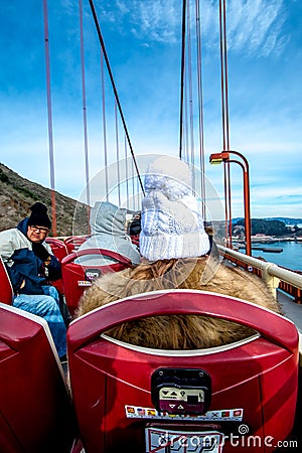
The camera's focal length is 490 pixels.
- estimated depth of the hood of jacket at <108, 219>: 3.2 meters
